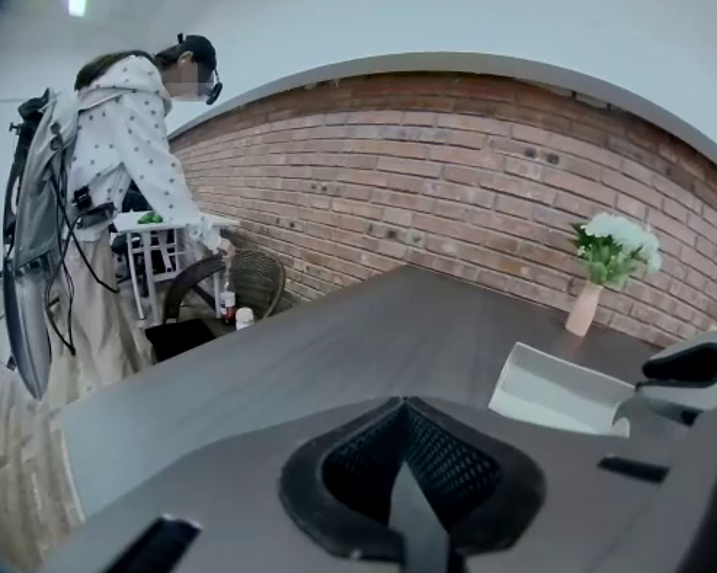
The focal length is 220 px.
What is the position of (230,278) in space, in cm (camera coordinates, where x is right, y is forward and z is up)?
(-53.5, 88.3, 3.2)

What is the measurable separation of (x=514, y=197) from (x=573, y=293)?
35.3 centimetres

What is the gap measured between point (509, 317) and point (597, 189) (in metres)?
0.491

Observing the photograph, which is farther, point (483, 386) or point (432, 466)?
point (483, 386)

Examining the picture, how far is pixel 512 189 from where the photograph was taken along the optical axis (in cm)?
51.8

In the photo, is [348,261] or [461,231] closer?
[461,231]

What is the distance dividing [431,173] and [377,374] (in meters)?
0.658

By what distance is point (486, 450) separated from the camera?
2.11 inches

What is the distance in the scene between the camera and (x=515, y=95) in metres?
0.433

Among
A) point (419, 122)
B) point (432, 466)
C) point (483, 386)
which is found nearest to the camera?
point (432, 466)

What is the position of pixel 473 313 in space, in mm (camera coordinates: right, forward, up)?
(239, 417, -58)

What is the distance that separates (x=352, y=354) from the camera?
0.261 m

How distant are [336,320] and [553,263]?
637 mm

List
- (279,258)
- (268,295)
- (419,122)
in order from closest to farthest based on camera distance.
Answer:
(419,122), (268,295), (279,258)

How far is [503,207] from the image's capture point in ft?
1.786

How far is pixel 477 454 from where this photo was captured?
0.055 metres

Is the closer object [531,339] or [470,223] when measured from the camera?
[531,339]

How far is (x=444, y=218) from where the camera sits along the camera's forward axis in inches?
25.71

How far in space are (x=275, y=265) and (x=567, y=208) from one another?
101.5 cm

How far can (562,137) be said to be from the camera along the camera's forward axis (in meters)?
0.394

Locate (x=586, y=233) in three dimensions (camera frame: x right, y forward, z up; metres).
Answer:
(0.451, 0.291, 0.111)

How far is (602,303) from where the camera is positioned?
41.9 centimetres

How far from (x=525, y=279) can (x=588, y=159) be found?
1.397 feet
